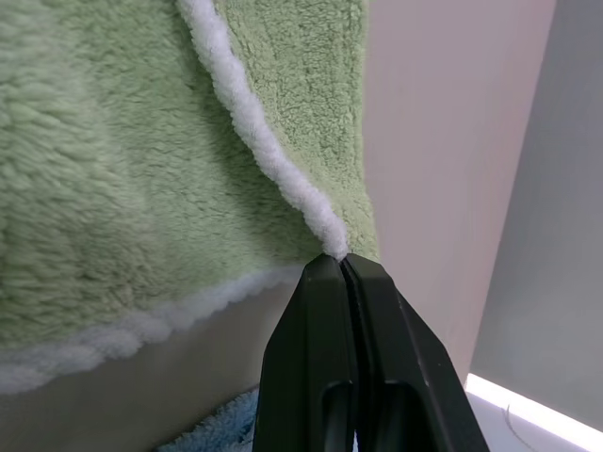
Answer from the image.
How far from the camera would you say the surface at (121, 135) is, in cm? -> 6.8
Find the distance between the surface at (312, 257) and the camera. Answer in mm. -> 103
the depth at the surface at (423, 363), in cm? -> 6.3
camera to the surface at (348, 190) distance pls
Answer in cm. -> 11.5
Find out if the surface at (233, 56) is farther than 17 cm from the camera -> no
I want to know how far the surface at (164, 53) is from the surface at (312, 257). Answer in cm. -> 6.1
